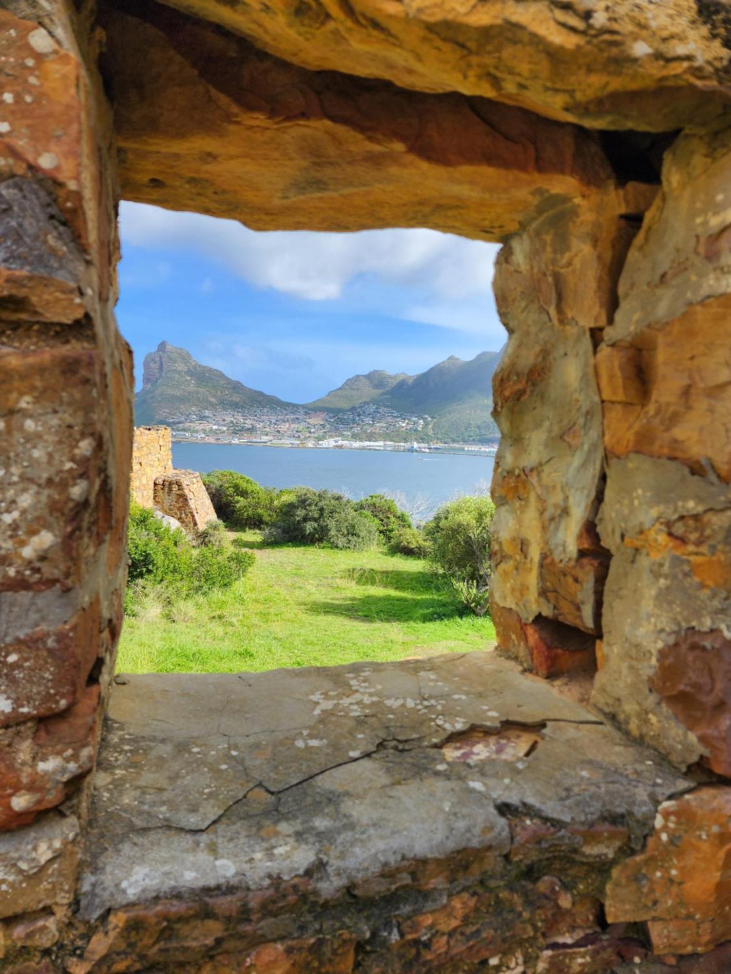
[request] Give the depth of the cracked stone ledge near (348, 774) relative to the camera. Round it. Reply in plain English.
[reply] The depth of the cracked stone ledge near (348, 774) is 0.90 m.
